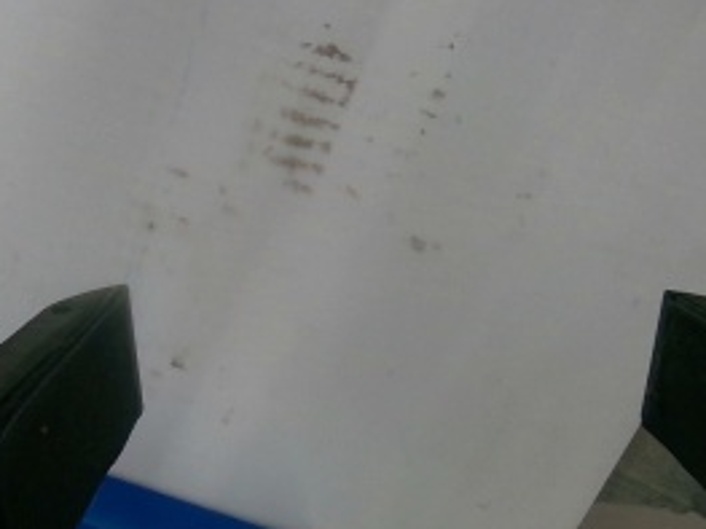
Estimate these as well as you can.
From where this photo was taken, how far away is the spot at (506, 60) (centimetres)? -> 28.4 cm
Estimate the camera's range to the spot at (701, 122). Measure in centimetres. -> 29.6 cm
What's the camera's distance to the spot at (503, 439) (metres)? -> 0.335 m
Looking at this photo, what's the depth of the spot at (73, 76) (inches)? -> 10.8 in
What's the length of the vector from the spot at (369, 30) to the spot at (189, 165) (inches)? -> 4.3 in
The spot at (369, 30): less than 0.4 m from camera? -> yes
